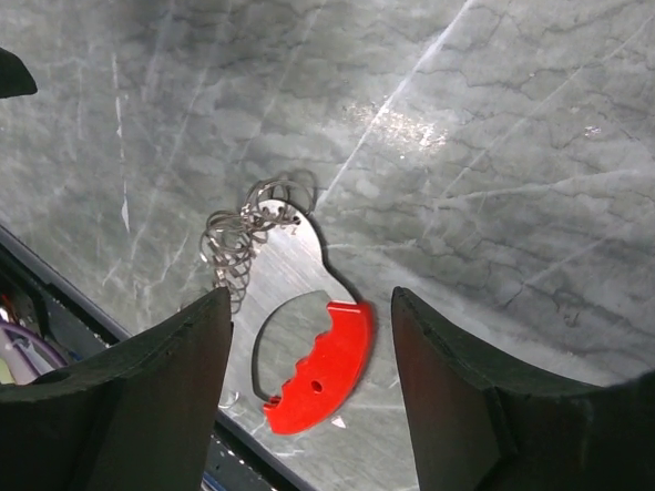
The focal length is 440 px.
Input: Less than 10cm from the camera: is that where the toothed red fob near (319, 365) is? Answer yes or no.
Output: no
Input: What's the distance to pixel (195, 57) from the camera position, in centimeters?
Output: Somewhere near 18.6cm.
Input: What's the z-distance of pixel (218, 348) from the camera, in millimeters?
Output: Around 128mm.
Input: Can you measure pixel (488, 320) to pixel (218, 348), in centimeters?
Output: The distance is about 9.4cm.
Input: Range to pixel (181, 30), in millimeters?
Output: I'd say 185mm.
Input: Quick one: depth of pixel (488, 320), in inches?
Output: About 6.2in from the camera.
